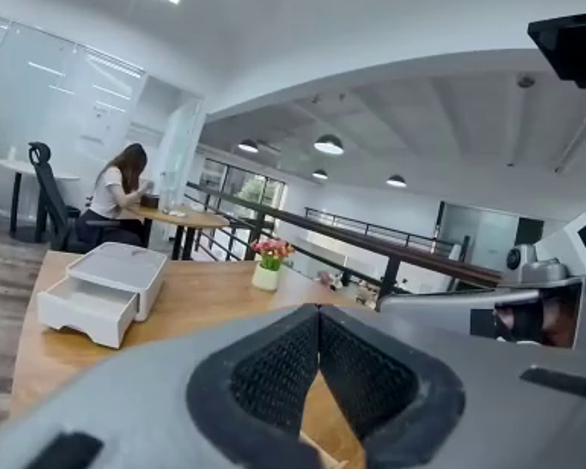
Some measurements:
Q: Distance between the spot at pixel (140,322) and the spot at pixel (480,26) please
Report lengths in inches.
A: 81.3 in
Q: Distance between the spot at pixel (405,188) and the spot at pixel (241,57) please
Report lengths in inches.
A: 209.3 in
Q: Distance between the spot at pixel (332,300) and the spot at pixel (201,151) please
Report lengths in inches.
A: 249.8 in
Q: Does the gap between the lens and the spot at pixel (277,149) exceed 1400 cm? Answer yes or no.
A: no
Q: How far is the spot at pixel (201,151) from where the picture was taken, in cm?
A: 600.9 cm
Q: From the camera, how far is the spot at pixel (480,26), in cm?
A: 76.0 cm
